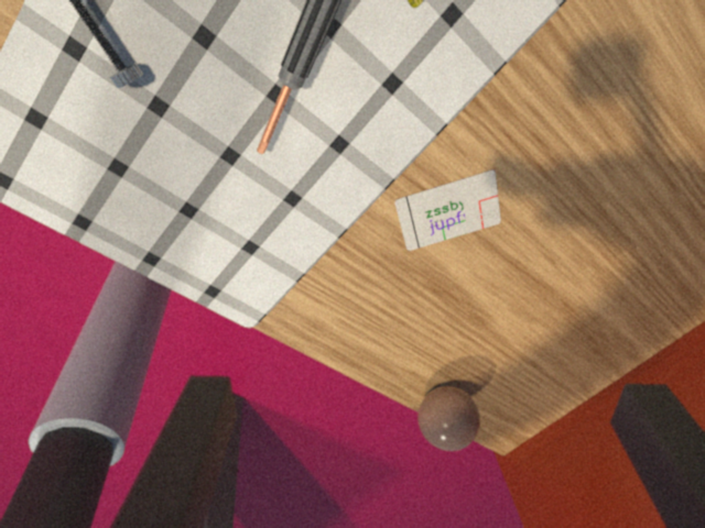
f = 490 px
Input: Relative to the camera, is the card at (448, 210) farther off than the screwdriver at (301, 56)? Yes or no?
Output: yes
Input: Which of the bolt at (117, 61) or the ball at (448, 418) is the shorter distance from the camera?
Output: the bolt
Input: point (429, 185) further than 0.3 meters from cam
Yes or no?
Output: yes
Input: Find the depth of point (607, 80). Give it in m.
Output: about 0.371 meters
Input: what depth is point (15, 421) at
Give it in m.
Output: about 1.717 meters
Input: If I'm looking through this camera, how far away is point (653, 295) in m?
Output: about 0.509 meters
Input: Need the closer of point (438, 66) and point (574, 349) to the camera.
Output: point (438, 66)
